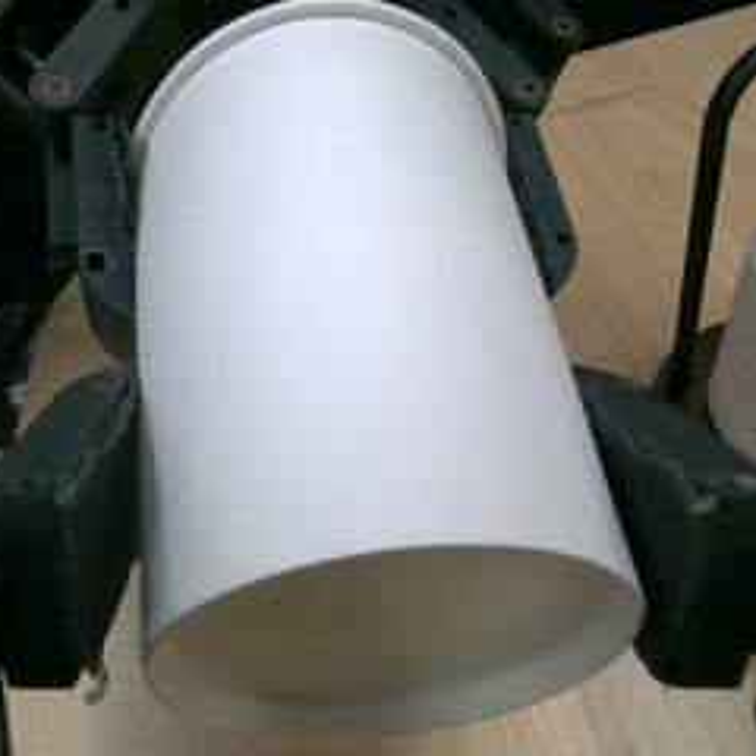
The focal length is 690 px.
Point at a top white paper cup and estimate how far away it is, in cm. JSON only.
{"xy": [392, 590], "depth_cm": 6.5}
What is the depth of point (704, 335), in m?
0.267
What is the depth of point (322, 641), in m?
0.073
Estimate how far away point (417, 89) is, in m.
0.094
